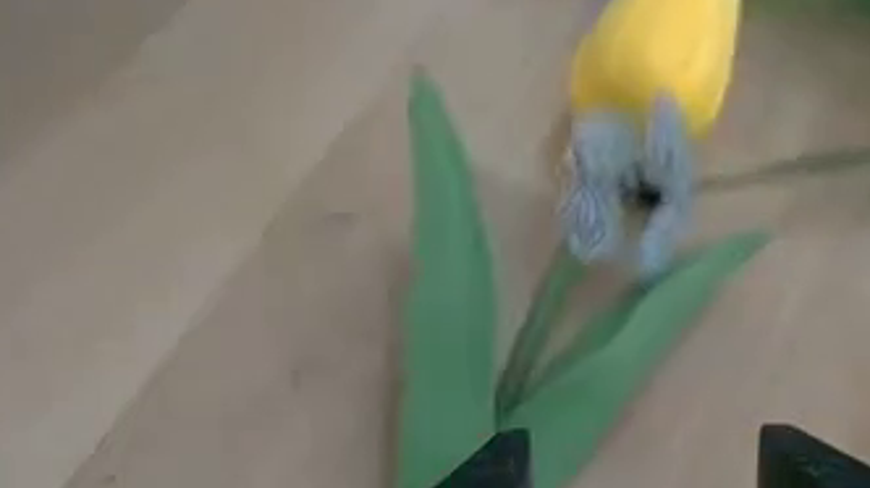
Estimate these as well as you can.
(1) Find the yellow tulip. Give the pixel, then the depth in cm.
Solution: <659, 40>, 17 centimetres
